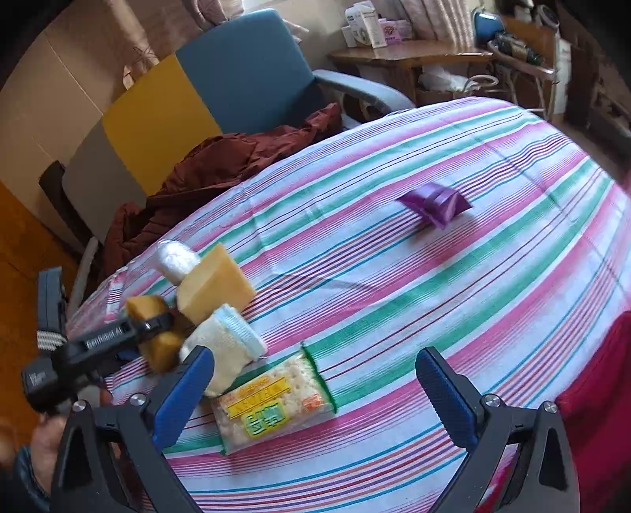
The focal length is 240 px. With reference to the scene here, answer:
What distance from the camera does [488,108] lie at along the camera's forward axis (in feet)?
0.918

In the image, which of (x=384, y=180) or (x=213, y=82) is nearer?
(x=384, y=180)

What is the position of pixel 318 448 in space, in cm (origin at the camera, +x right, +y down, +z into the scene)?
(0.3, 12.9, 14.9)

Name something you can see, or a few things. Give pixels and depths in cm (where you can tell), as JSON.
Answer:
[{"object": "maroon jacket", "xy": [221, 165], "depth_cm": 42.3}, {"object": "wooden side table", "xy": [409, 59]}, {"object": "purple packet", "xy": [436, 203], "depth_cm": 18.6}, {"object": "cracker packet", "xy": [272, 401], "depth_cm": 16.1}, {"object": "cream folded cloth", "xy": [223, 343], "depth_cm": 17.9}]

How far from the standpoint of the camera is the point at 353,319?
19.5 centimetres

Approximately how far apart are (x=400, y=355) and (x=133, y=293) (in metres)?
0.409

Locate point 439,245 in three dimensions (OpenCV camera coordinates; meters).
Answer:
(0.114, -0.028, 0.200)

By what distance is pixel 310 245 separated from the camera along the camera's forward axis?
0.249 meters

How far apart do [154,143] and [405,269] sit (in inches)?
35.91

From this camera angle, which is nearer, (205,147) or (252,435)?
(252,435)

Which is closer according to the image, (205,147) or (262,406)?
(262,406)

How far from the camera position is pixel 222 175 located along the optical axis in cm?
42.6

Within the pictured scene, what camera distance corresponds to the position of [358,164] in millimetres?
290

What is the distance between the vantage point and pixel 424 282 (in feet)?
0.619

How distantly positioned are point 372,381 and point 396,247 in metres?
0.120

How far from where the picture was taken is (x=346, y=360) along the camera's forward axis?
18.0 cm

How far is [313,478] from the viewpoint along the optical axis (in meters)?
0.136

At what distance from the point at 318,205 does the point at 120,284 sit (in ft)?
1.405
